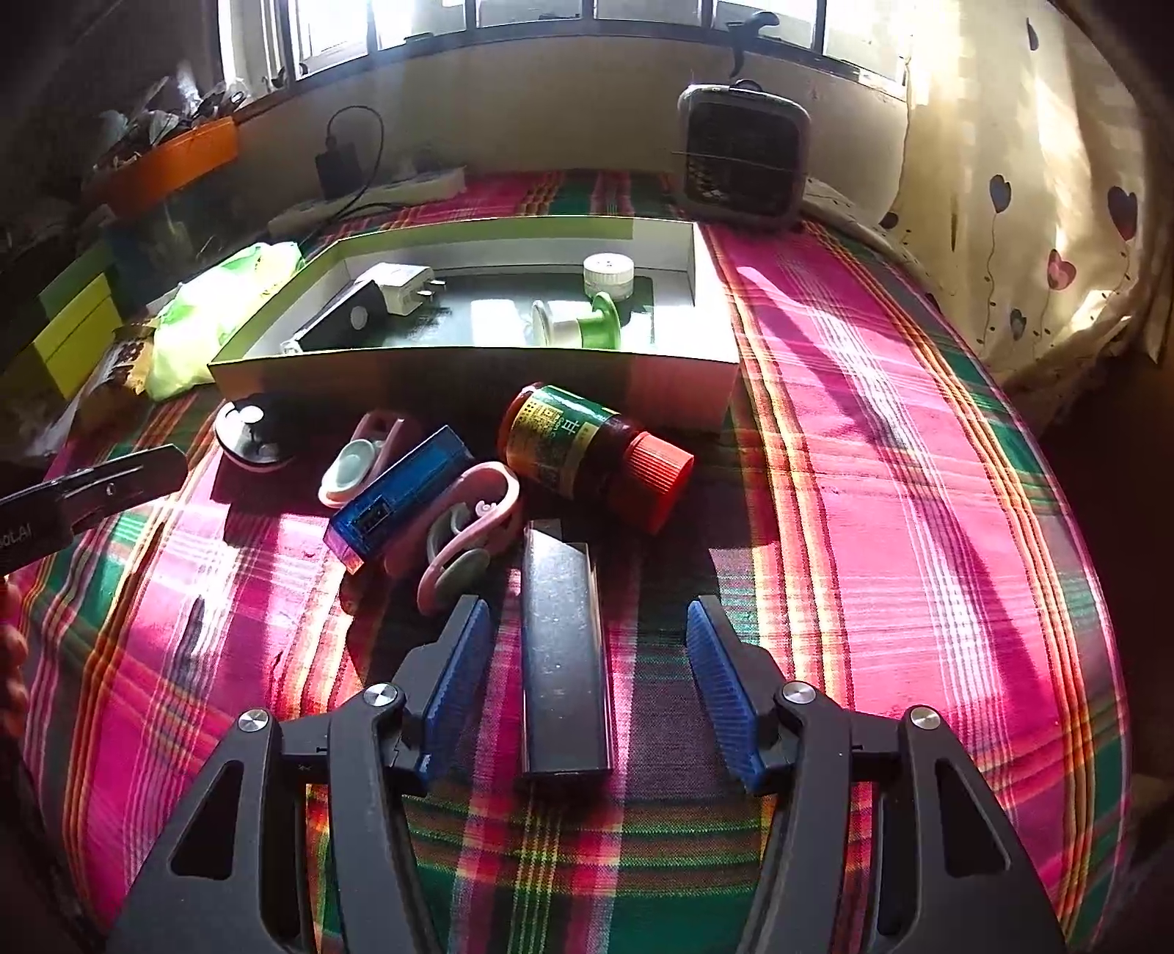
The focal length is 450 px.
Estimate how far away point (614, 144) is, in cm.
43.5
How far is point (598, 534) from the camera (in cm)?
14.5
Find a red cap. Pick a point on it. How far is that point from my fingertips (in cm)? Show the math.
Where the fingertips would meet: at (587, 616), depth ≈ 12.9 cm
Red cap: at (654, 472), depth ≈ 12.4 cm
Ahead = object depth − fingertip depth = 12.4 − 12.9 = -0.5 cm
Right of the fingertips ≈ 1.8 cm
Down from the fingertips ≈ -4.2 cm
Straight-line distance = √(ahead² + right² + down²) = √((-0.5)² + 1.8² + (-4.2)²) = 4.6 cm
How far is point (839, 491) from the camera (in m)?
0.15
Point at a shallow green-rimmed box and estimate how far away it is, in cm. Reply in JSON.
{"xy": [674, 376], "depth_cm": 15.1}
